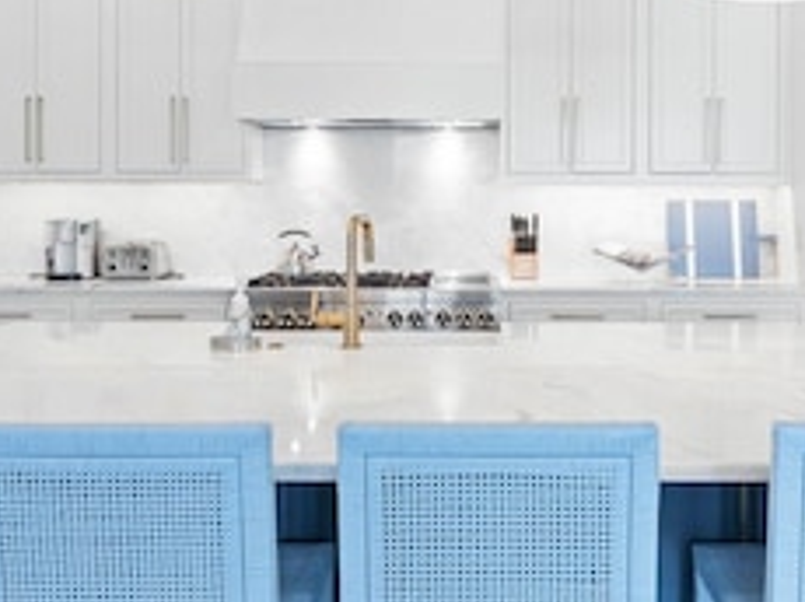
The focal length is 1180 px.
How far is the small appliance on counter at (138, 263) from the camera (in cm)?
499.6
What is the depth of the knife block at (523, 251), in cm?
498.8
